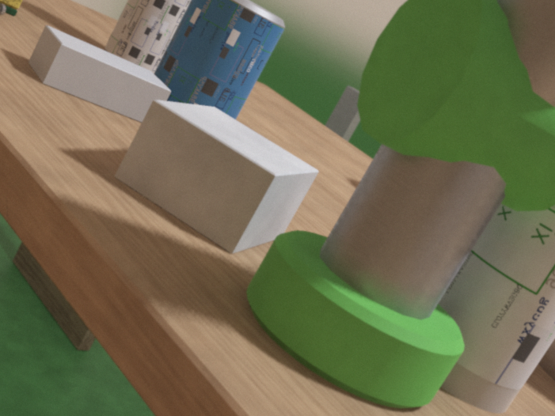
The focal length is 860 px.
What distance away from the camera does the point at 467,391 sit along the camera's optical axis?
41.9cm

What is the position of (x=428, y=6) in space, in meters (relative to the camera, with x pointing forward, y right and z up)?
(0.358, 0.063, 0.084)

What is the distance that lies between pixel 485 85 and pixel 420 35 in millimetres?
44

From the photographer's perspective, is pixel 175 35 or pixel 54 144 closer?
pixel 54 144

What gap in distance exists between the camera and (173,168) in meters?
0.450

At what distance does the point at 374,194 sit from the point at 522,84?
75 mm

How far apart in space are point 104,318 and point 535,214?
0.203 m

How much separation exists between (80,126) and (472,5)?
27.3 cm

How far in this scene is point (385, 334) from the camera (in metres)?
0.345

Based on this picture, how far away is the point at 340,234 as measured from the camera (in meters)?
0.376

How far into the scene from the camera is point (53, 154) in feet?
1.457

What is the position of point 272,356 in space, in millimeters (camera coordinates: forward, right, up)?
(349, -2, -60)

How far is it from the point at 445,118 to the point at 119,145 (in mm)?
257

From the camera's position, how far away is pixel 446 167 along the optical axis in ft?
1.148

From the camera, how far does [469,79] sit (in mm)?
321

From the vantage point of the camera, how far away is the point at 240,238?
44.1cm

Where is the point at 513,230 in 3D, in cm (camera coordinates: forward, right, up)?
(40.9, 11.2, -1.1)

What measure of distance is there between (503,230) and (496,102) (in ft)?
0.333

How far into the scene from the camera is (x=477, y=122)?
332 millimetres
